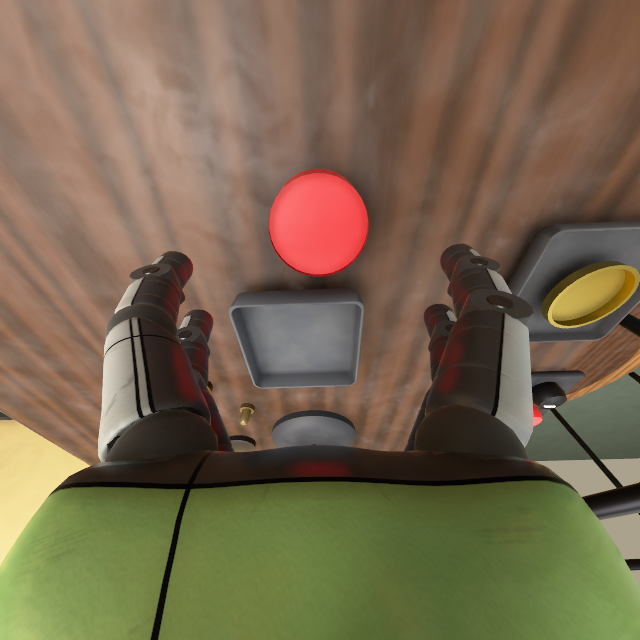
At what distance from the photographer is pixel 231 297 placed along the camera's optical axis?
0.787 feet

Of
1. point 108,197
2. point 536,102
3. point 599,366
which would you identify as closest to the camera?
point 536,102

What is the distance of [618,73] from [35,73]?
0.354 metres

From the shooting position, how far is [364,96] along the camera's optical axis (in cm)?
14.7

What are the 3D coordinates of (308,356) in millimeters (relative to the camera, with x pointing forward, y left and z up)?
(273, 14, -43)

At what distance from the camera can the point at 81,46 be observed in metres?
0.133

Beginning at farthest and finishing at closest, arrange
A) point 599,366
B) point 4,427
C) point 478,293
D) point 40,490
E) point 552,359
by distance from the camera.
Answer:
point 4,427
point 40,490
point 599,366
point 552,359
point 478,293

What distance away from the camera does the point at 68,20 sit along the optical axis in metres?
0.127

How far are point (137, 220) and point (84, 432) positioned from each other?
44.6 cm

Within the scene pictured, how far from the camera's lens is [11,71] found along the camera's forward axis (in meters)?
0.139

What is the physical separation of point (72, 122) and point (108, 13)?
67 millimetres

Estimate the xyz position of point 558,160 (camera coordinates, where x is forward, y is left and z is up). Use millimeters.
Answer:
(170, -174, 117)

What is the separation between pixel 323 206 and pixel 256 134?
0.214ft

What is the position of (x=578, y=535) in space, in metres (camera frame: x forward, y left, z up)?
(0.026, -0.029, -0.024)

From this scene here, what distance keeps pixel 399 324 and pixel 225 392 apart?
26.3 centimetres

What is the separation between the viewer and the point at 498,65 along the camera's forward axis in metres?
0.140

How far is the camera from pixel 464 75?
0.466 ft

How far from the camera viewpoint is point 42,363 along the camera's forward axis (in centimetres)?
29.9

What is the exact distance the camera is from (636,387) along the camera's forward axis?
5.411 feet

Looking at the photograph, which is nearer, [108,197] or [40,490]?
[108,197]

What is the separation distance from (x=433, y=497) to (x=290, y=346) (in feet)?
0.780

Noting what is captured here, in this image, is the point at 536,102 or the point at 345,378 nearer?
the point at 536,102
